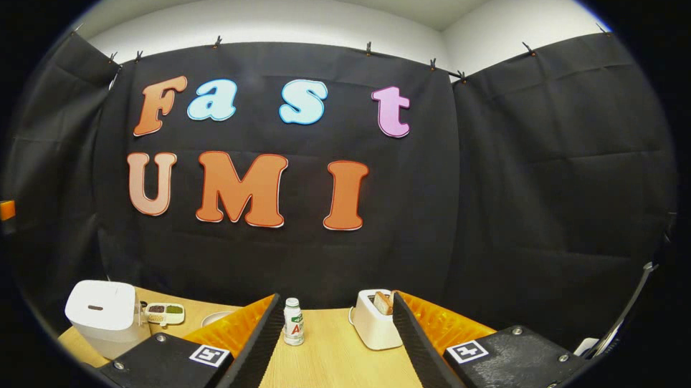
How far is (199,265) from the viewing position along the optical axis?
78.7cm

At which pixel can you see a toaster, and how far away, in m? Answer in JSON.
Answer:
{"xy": [374, 319], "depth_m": 0.531}

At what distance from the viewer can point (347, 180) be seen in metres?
0.91

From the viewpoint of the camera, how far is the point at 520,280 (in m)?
0.63

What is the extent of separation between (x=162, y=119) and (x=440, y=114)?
131.6 cm

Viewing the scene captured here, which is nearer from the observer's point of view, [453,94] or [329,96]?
[329,96]

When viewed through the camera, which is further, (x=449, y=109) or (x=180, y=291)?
(x=449, y=109)

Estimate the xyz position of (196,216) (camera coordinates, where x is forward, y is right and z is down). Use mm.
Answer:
(781, -596, 103)

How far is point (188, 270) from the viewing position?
30.51 inches

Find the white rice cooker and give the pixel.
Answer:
[102,313]

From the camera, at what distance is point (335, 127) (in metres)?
0.90

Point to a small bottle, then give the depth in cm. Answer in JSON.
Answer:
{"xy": [293, 321], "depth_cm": 53.2}

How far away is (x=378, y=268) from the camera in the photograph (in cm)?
95.2

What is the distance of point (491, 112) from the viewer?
2.833 ft

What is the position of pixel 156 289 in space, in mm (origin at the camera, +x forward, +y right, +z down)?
(738, -919, 537)

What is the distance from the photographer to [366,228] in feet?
3.07

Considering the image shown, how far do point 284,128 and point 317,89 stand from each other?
0.24 meters

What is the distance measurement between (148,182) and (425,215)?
126.1 centimetres

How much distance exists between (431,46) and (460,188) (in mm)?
1413
